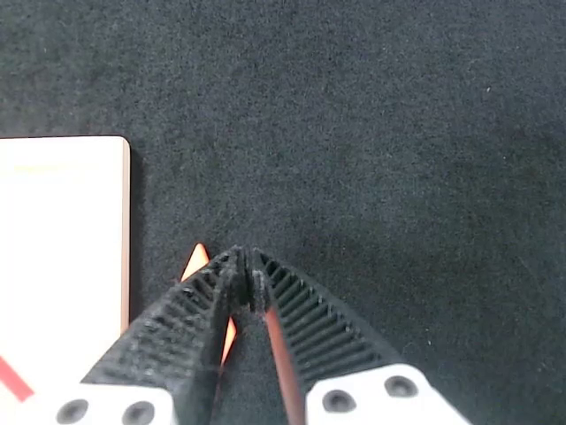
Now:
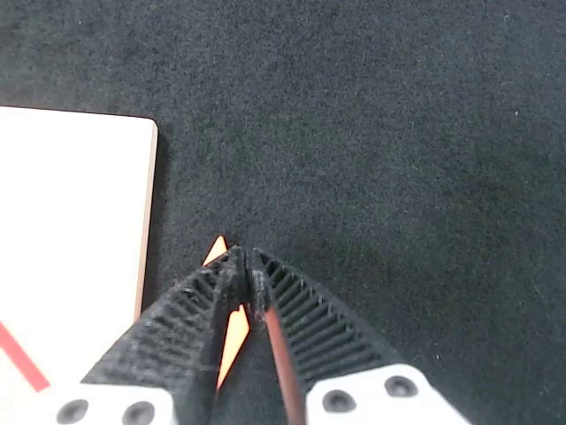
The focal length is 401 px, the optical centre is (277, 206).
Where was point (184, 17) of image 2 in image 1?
[146, 32]
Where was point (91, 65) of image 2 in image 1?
[60, 91]
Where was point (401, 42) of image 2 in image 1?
[364, 32]
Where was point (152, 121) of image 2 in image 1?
[122, 138]
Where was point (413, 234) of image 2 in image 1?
[393, 222]
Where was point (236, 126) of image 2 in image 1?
[206, 134]
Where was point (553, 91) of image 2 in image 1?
[523, 63]
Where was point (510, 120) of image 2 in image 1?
[482, 98]
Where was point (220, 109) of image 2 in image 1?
[189, 119]
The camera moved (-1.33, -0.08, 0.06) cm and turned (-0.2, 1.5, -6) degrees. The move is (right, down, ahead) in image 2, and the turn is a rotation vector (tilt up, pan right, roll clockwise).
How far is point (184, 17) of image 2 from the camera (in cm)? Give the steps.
Match in image 1: (146, 32)
Lens distortion: small
Without the rotation = (146, 32) rotated by (0.2, -1.5, 6) degrees = (153, 15)
Parallax in x = 153 - 184 = -31 px
Pixels from centre = 153 - 277 = -124 px
Depth = (focal length * move right - pixels from centre * move ahead) / parallax = (401 * (-1.33) - (-124) * 0.06) / (-31) = (-533.33 - (-7.44)) / (-31) = -525.89 / (-31) = 17.0 cm
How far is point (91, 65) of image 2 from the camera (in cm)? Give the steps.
Match in image 1: (60, 91)
Lens distortion: small
Without the rotation = (60, 91) rotated by (0.2, -1.5, 6) degrees = (60, 65)
Parallax in x = 60 - 91 = -31 px
Pixels from centre = 60 - 277 = -217 px
Depth = (focal length * move right - pixels from centre * move ahead) / parallax = (401 * (-1.33) - (-217) * 0.06) / (-31) = (-533.33 - (-13.02)) / (-31) = -520.31 / (-31) = 16.8 cm
